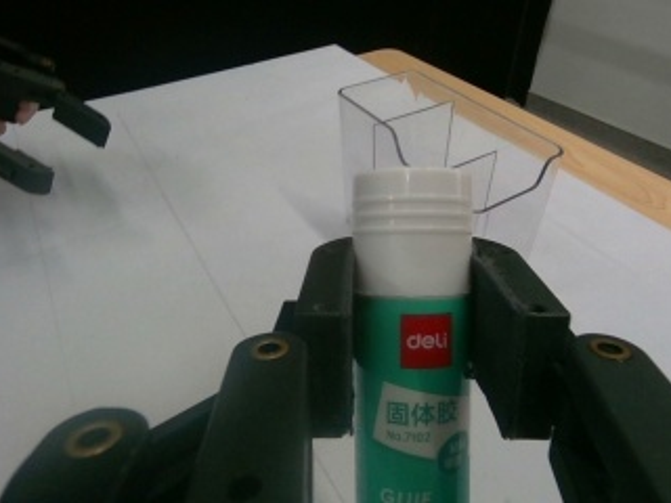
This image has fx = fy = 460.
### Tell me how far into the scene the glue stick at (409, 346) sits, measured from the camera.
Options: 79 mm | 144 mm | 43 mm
79 mm

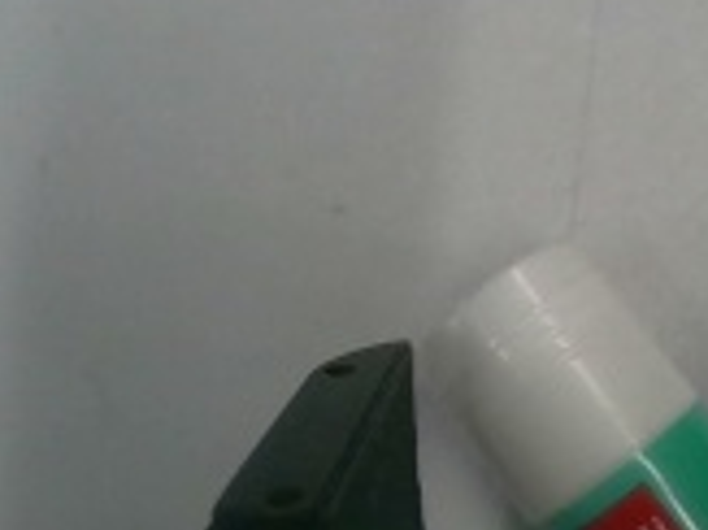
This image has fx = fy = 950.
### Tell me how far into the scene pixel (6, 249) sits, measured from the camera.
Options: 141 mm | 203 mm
141 mm

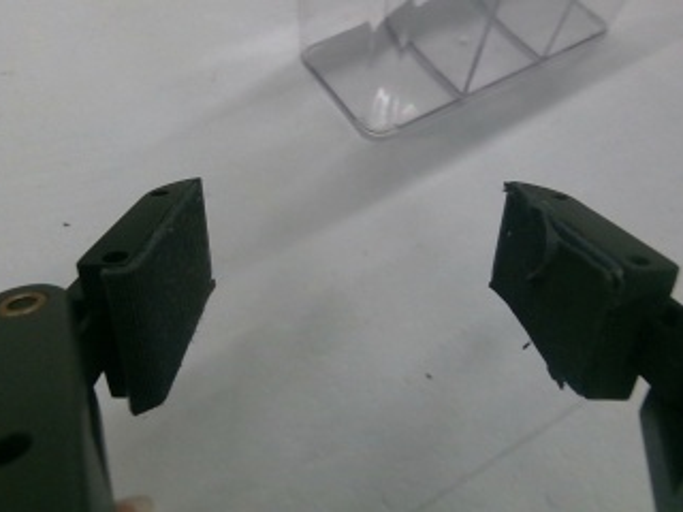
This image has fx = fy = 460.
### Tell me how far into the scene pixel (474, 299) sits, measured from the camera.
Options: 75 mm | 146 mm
146 mm

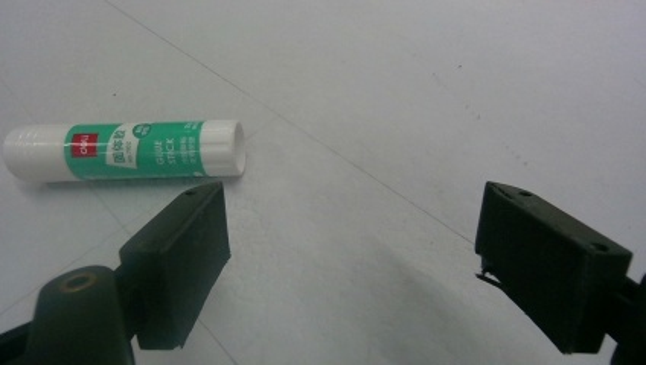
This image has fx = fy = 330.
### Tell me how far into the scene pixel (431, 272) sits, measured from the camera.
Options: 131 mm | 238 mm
131 mm

